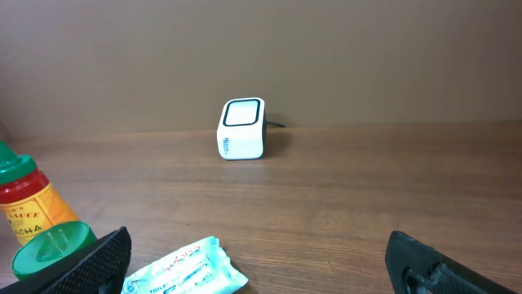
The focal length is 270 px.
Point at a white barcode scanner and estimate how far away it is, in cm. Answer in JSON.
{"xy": [242, 128], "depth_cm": 50.3}
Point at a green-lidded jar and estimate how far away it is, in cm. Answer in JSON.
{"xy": [48, 249], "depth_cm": 24.7}
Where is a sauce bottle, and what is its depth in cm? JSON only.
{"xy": [24, 204], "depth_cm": 27.2}
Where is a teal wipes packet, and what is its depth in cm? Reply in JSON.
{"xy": [183, 271], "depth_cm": 27.1}
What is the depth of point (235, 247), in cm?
32.8
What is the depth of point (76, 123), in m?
0.776
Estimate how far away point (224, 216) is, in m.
0.382
